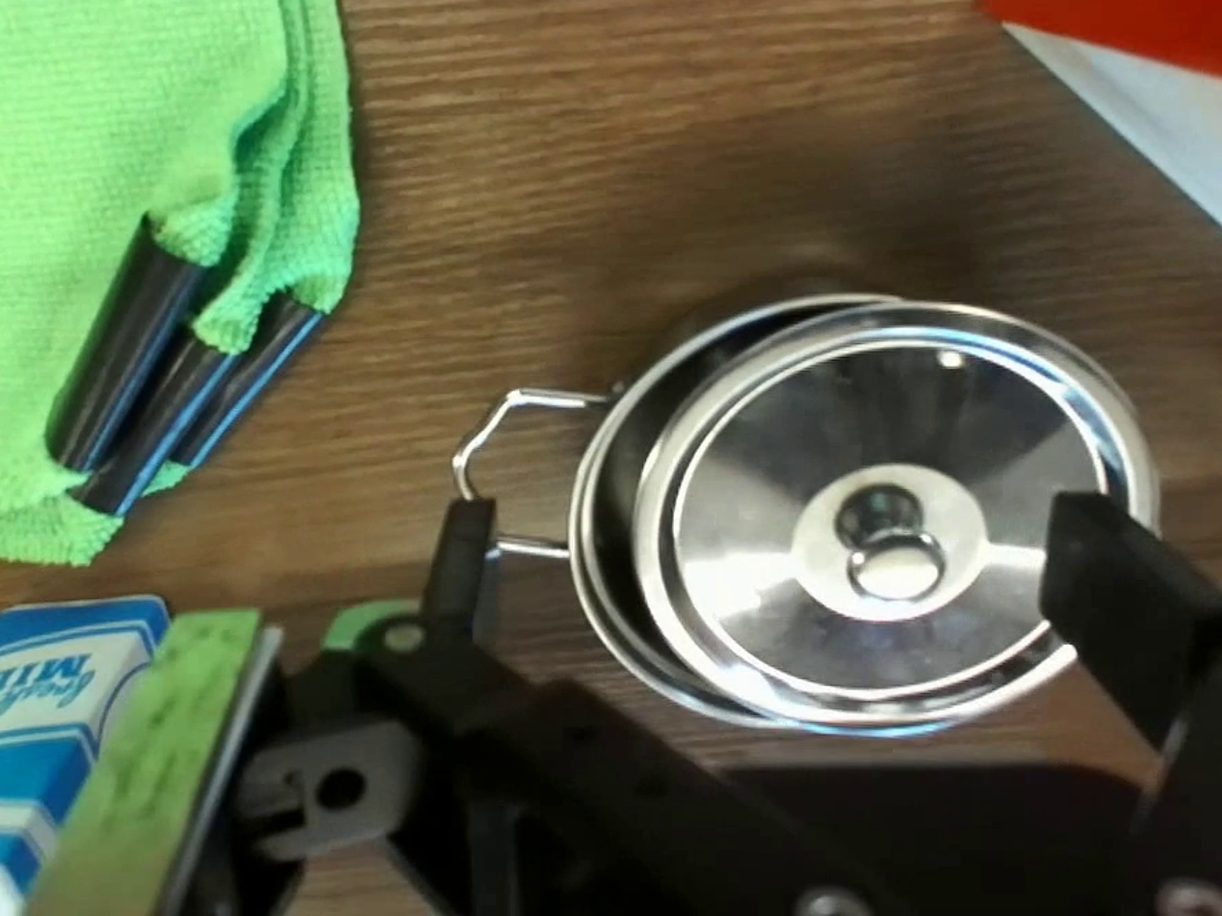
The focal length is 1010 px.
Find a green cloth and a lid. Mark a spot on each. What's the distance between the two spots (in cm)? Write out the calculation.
Green cloth: at (15, 87), depth ~ 18.1 cm
Lid: at (865, 459), depth ~ 17.7 cm
Difference across the image ~ 16.5 cm
Depth difference = 18.1 - 17.7 = 0.4 cm
Straight-line distance = sqrt(difference across the image**2 + depth difference**2) = sqrt(16.5**2 + 0.4**2) = 16.5 cm
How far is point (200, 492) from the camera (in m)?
0.232
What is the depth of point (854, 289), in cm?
21.1
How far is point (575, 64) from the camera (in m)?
0.190
